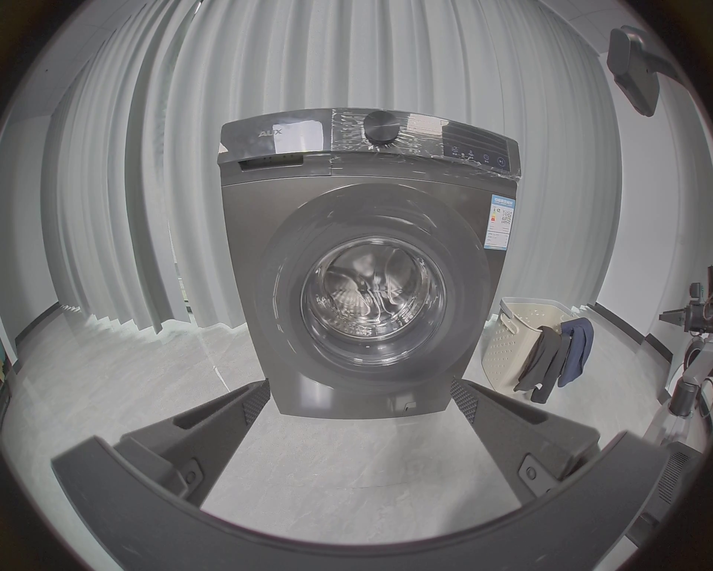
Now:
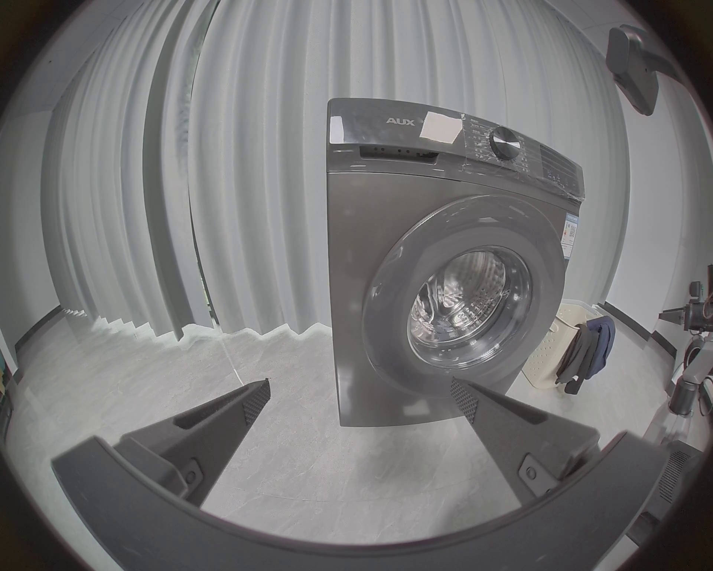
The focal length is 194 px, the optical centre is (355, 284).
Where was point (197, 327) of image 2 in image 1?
[176, 322]
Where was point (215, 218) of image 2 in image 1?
[188, 221]
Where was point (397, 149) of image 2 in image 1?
[267, 158]
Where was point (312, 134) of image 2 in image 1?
hidden
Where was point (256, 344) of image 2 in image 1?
[226, 337]
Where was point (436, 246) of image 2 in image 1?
[305, 240]
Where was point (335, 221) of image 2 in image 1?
[229, 225]
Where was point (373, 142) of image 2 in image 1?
[245, 157]
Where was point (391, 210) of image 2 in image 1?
[269, 212]
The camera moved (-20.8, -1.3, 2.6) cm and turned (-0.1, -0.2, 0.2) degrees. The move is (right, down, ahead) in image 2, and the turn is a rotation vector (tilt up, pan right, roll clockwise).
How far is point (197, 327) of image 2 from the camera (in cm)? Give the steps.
In image 1: (176, 322)
Lens distortion: too large to triangulate
Depth ≈ 98.3 cm
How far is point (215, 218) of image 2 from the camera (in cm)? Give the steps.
In image 1: (188, 221)
Lens distortion: too large to triangulate
Depth ≈ 74.6 cm
